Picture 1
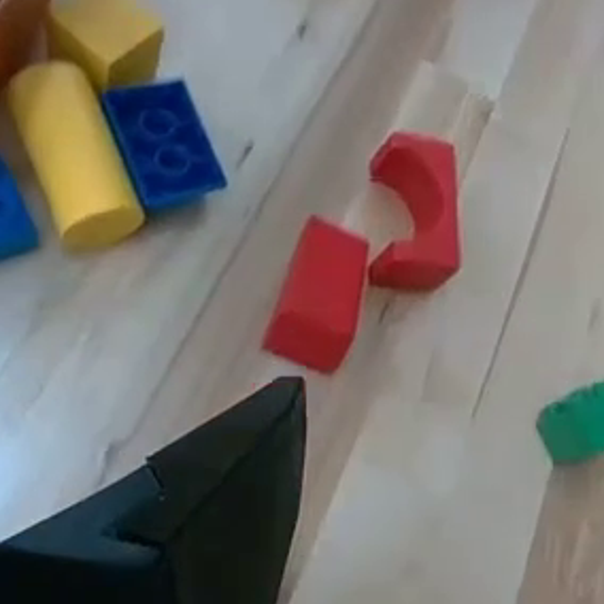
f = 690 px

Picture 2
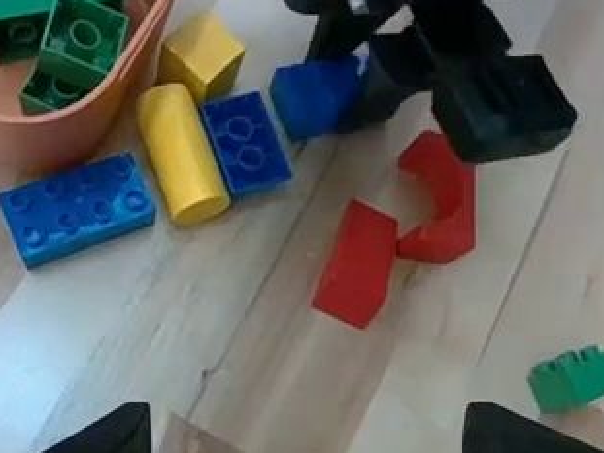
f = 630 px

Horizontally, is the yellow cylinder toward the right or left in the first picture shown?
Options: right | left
left
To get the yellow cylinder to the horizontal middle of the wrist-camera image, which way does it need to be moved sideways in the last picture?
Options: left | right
right
